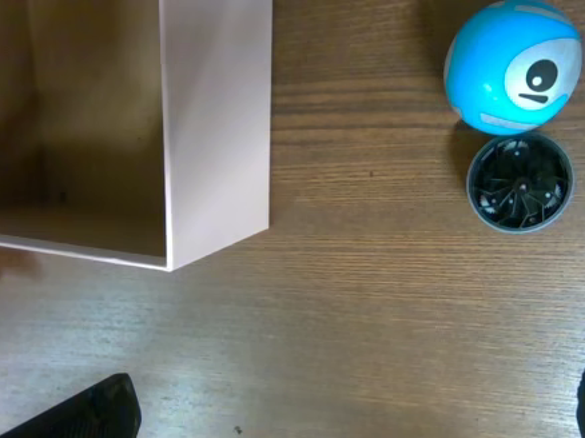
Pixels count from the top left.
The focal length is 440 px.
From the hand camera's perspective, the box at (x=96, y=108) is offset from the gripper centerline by 0.03 m up.
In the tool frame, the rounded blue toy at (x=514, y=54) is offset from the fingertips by 0.07 m right, 0.07 m up and 0.12 m forward.
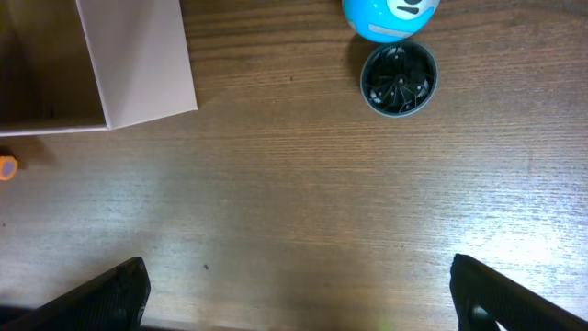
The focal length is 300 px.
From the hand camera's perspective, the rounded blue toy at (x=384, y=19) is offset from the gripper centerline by 0.08 m up.
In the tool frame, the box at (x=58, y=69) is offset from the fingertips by 0.23 m left, 0.04 m up and 0.23 m forward.
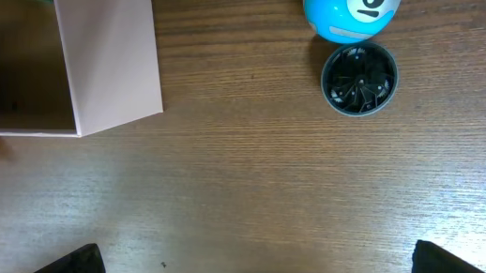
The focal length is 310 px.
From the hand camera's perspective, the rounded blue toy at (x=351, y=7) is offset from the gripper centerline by 0.07 m up.
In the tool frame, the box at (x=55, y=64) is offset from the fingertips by 0.19 m left, 0.02 m up and 0.23 m forward.
